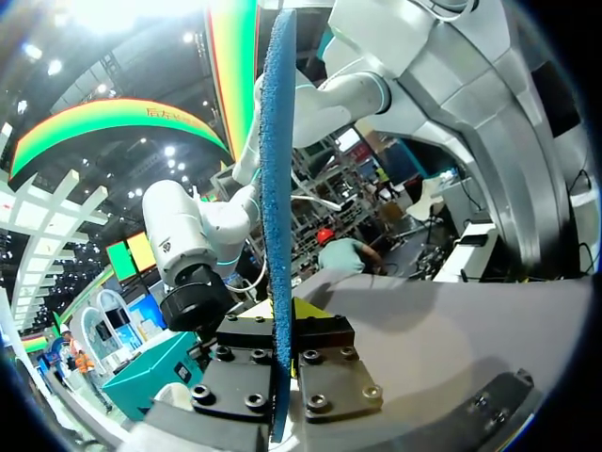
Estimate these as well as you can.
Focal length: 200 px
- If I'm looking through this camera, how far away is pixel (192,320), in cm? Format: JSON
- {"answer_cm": 17.6}
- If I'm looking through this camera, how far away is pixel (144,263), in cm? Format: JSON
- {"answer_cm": 557.1}
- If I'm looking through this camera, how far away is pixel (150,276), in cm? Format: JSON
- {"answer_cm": 561.6}
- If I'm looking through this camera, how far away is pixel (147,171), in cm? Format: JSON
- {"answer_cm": 455.7}
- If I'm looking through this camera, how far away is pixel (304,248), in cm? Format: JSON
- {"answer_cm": 247.7}
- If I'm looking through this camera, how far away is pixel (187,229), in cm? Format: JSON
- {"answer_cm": 26.2}
